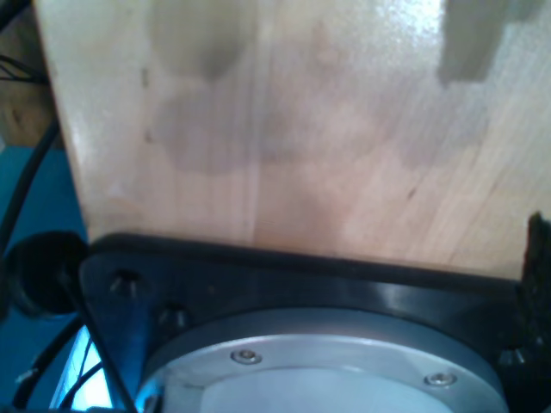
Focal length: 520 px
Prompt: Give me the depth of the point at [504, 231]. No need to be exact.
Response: 12 cm

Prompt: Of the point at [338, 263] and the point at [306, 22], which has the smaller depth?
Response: the point at [306, 22]

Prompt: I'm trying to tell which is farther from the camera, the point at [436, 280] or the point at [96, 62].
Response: the point at [436, 280]

